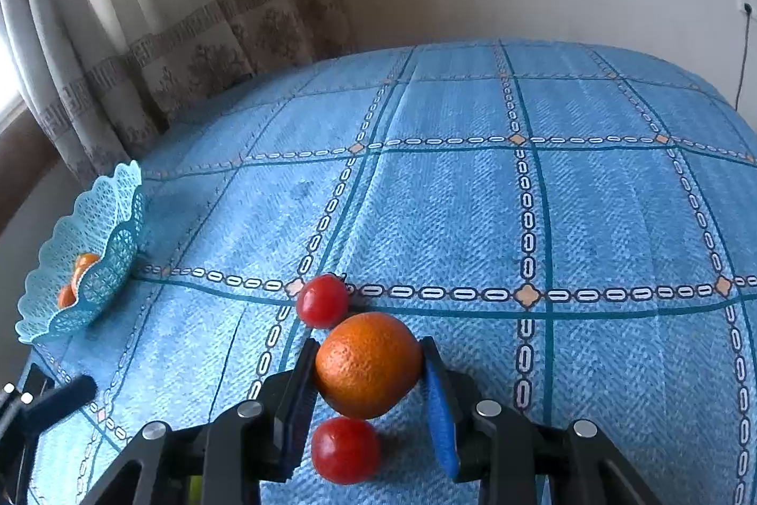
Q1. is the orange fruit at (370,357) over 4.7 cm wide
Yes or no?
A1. no

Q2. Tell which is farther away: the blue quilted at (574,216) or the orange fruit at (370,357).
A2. the blue quilted

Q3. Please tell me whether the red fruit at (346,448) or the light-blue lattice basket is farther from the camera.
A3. the light-blue lattice basket

